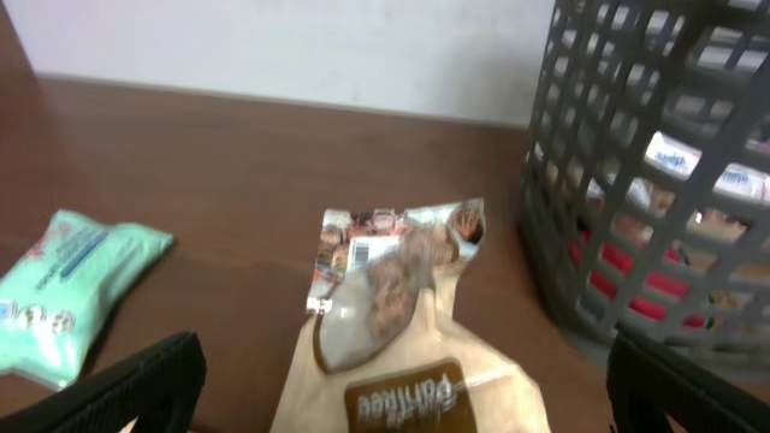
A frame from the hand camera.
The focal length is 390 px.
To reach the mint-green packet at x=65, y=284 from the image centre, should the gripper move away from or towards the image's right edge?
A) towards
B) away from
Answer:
B) away from
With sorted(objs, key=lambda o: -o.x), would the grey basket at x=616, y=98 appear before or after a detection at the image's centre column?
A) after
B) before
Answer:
B) before
